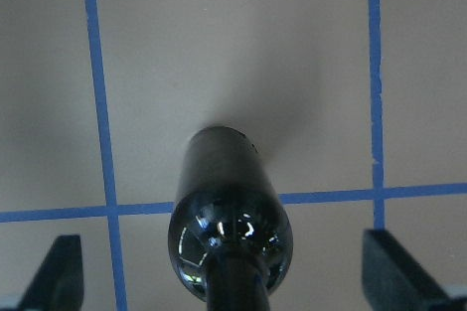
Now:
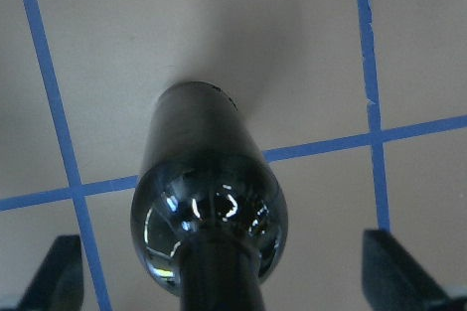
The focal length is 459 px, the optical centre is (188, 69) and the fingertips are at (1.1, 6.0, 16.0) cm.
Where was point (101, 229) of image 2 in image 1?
[128, 245]
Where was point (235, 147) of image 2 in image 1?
[256, 185]
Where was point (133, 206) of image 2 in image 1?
[171, 223]
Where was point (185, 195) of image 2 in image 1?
[213, 218]
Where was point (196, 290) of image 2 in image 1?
[219, 292]
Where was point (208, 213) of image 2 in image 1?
[230, 232]
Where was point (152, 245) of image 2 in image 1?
[185, 256]
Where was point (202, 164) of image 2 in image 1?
[228, 196]
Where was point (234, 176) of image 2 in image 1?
[254, 208]
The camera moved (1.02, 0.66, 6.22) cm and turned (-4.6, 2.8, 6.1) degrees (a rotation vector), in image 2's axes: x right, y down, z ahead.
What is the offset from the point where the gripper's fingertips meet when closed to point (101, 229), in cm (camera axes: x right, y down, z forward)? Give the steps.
In image 1: (128, 245)
Lens distortion: small
With the camera's turn undone = (128, 245) rotated by (4.6, -2.8, -6.1) degrees = (124, 211)
Disparity in x = 124 − 101 = 23 px
Pixels from centre = 124 − 188 = -64 px
Depth = (focal length × move right − pixels from centre × move ahead) / disparity = (459 × 1.02 − (-64) × 6.22) / 23 = (468.18 − (-398.08)) / 23 = 866.26 / 23 = 37.7 cm
Right of the camera = (x − centre x) × depth / focal length = (101 − 188) × 37.7 / 459 = -7.1 cm
Down from the camera = (y − centre y) × depth / focal length = (229 − 69) × 37.7 / 459 = 13.1 cm
From the fingertips = (right, down, depth) − fingertips = (-7.1, 13.1, 37.7) − (1.1, 6.0, 16.0) = (-8.2, 7.1, 21.7) cm
Between the fingers? no
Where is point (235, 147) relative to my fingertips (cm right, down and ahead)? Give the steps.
In image 1: (256, 185)
Lens distortion: small
With the camera's turn undone = (256, 185) rotated by (4.6, -2.8, -6.1) degrees = (242, 139)
Disparity in y = 139 − 147 = -8 px, too small to triangulate
Depth by eye ≈ 21.7 cm
Right of the camera = (x − centre x) × depth / focal length = (235 − 188) × 21.7 / 459 = 2.2 cm
Down from the camera = (y − centre y) × depth / focal length = (147 − 69) × 21.7 / 459 = 3.7 cm
From the fingertips = (right, down, depth) − fingertips = (2.2, 3.7, 21.7) − (1.1, 6.0, 16.0) = (1.1, -2.3, 5.7) cm
Between the fingers? no
